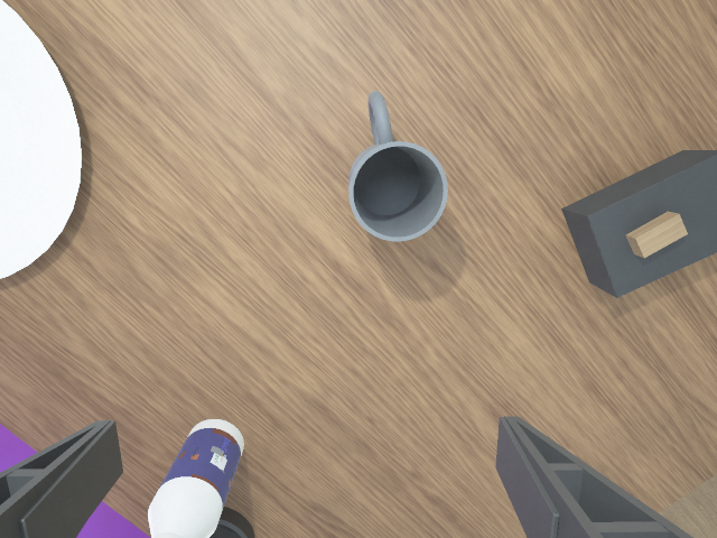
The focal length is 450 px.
distance from the block at <657, 234> to point <313, 289>	29 centimeters
3D distance between the box at <640, 205> and point <272, 500>	46 centimeters
sensor-to-bottle at <197, 482> distance	37 centimeters
farther target (point <99, 410>, the box at <640, 205>)	Point <99, 410>
depth of the block at <657, 234>	35 centimeters
